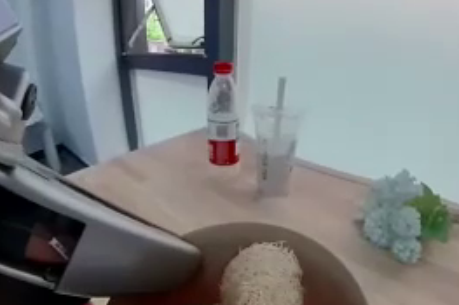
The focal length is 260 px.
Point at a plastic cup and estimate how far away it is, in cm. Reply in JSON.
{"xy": [274, 122], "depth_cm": 40.5}
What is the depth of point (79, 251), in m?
0.08
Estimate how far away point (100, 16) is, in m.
1.25
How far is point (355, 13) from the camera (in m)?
0.73
